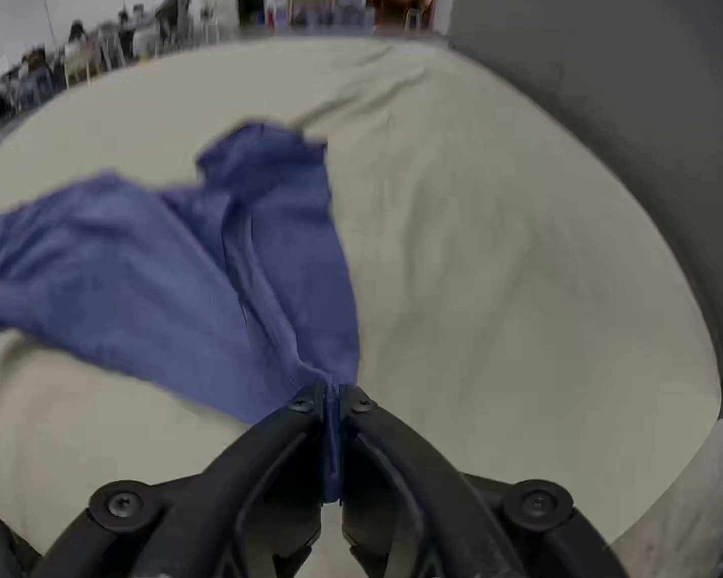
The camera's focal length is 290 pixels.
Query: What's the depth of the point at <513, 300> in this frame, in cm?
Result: 22.3
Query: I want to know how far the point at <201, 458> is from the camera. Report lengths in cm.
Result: 13.4
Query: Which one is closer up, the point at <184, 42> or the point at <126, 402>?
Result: point at <126, 402>
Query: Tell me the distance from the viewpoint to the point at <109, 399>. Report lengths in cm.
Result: 13.7
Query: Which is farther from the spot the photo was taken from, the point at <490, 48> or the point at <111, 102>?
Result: point at <490, 48>
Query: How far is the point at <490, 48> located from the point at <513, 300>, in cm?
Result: 95.0
